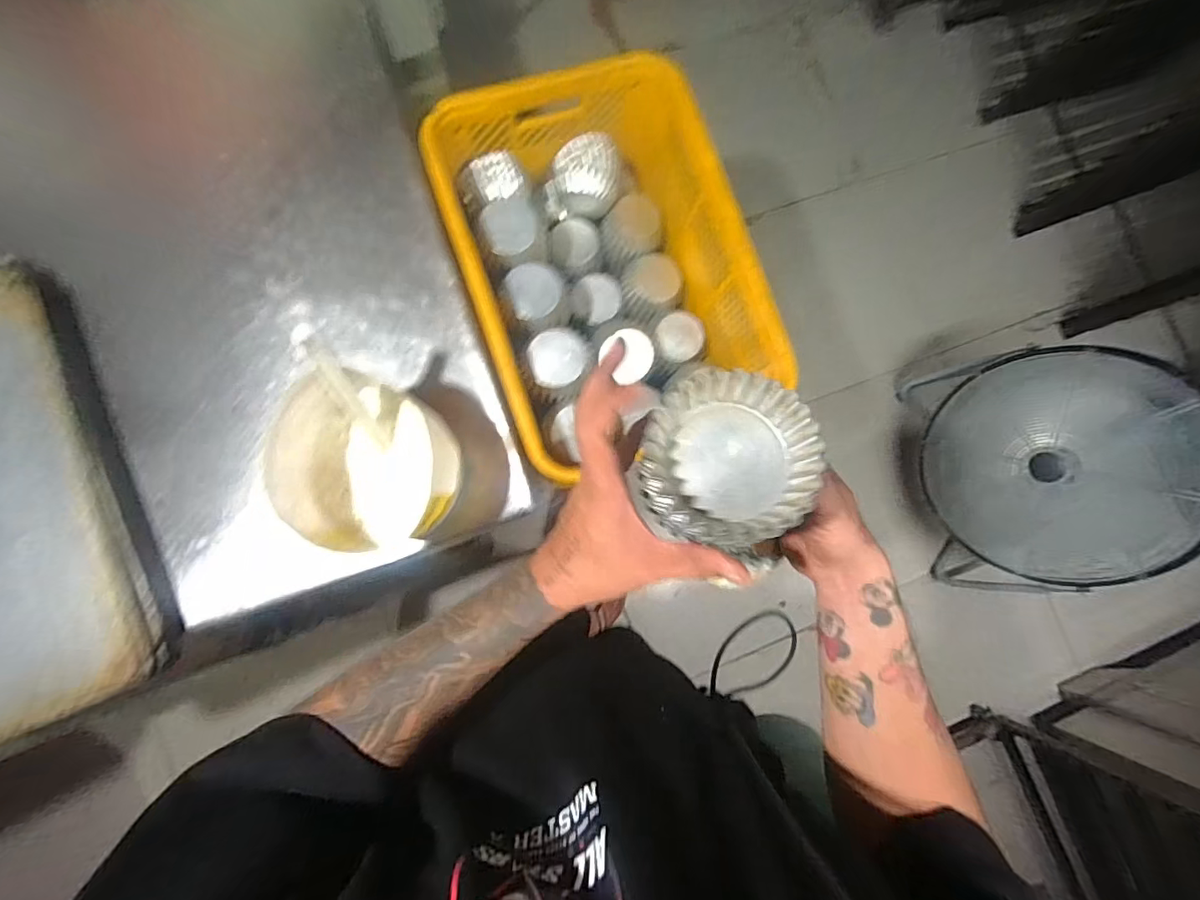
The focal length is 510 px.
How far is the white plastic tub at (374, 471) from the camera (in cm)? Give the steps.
Edges: (262, 461), (462, 461)
Real size ≈ 20.6 cm
Size in the image = 462 − 262 = 200 px
Depth = focal length × real size / size in the image = 510 × 20.6 / 200 = 52.5 cm
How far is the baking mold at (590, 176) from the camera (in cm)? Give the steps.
Edges: (592, 131), (592, 222)
Real size ≈ 14.6 cm
Size in the image = 222 − 131 = 91 px
Depth = focal length × real size / size in the image = 510 × 14.6 / 91 = 81.8 cm
